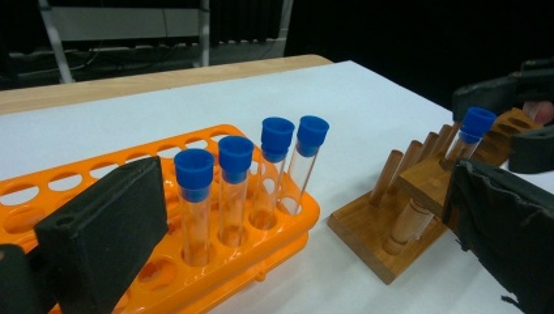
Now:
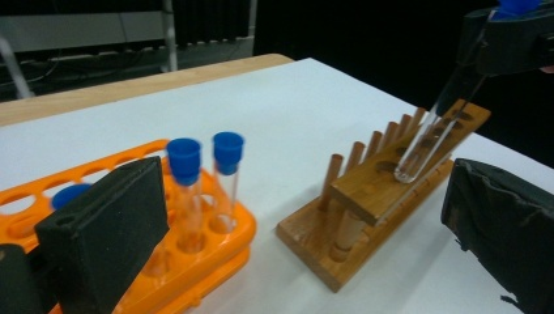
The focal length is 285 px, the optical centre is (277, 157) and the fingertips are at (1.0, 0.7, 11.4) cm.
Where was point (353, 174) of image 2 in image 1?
[420, 168]
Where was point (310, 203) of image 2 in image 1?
[361, 197]
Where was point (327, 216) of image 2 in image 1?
[378, 211]
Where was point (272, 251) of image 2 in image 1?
[324, 240]
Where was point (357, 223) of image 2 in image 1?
[421, 216]
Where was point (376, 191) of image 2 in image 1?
[444, 186]
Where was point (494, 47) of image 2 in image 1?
out of view
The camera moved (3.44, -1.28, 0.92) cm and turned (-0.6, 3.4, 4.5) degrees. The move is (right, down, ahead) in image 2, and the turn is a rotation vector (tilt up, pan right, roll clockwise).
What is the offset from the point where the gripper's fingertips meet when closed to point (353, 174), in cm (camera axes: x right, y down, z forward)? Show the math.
Match in image 1: (420, 168)
Lens distortion: small
With the camera's turn undone = (420, 168) rotated by (0.6, -3.4, -4.5) degrees = (400, 154)
Disparity in x = 400 - 353 = 47 px
Pixels from centre = 400 - 277 = 123 px
Depth = (focal length × move right - pixels from centre × move ahead) / disparity = (285 × 3.44 - 123 × 0.92) / 47 = (980.4 - 113.16) / 47 = 867.24 / 47 = 18.5 cm
Right of the camera = (x - centre x) × depth / focal length = (353 - 277) × 18.5 / 285 = 4.9 cm
Down from the camera = (y - centre y) × depth / focal length = (174 - 157) × 18.5 / 285 = 1.1 cm
From the fingertips = (right, down, depth) - fingertips = (4.9, 1.1, 18.5) - (1.0, 0.7, 11.4) = (3.9, 0.4, 7.1) cm
Between the fingers? no
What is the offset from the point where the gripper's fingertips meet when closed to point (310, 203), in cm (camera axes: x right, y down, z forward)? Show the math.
Match in image 1: (361, 197)
Lens distortion: small
With the camera's turn undone = (361, 197) rotated by (0.6, -3.4, -4.5) degrees = (346, 187)
Disparity in x = 346 - 310 = 36 px
Pixels from centre = 346 - 277 = 69 px
Depth = (focal length × move right - pixels from centre × move ahead) / disparity = (285 × 3.44 - 69 × 0.92) / 36 = (980.4 - 63.48) / 36 = 916.92 / 36 = 25.5 cm
Right of the camera = (x - centre x) × depth / focal length = (310 - 277) × 25.5 / 285 = 3.0 cm
Down from the camera = (y - centre y) × depth / focal length = (203 - 157) × 25.5 / 285 = 4.1 cm
From the fingertips = (right, down, depth) - fingertips = (3.0, 4.1, 25.5) - (1.0, 0.7, 11.4) = (2.0, 3.4, 14.1) cm
Between the fingers? no
